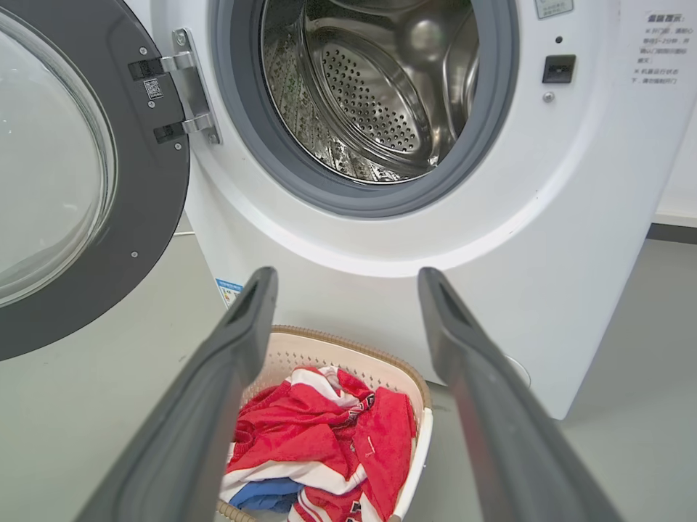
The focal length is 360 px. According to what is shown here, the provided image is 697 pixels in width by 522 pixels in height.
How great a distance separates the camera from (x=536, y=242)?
0.372 m

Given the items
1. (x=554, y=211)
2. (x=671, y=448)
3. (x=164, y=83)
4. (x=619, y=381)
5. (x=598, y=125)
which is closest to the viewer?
(x=598, y=125)

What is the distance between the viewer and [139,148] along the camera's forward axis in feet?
1.424

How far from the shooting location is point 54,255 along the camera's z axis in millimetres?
418

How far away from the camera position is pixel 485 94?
1.075ft

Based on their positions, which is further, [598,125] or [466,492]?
[466,492]

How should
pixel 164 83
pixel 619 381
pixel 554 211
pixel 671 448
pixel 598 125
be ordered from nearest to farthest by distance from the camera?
pixel 598 125
pixel 554 211
pixel 164 83
pixel 671 448
pixel 619 381

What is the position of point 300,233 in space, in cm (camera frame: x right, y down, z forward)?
(-7.2, -4.1, 53.3)

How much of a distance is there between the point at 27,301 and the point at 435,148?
0.722m

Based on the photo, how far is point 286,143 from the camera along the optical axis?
0.508 m

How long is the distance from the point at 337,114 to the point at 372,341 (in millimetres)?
516

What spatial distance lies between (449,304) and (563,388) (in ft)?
1.593

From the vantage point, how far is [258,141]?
1.553 feet

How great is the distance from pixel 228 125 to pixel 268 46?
0.121 m

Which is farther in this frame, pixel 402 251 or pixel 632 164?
pixel 402 251

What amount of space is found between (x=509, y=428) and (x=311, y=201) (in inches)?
17.64

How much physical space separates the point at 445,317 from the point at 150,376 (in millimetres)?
769

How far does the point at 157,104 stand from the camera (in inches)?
16.74

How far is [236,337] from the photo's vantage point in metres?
0.083

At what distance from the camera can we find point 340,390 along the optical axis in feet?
1.718

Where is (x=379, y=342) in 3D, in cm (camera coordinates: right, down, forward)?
(4.8, 13.0, 57.8)

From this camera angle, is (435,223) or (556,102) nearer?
(556,102)

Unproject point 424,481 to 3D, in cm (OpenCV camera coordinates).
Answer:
(10.5, 30.6, 49.9)
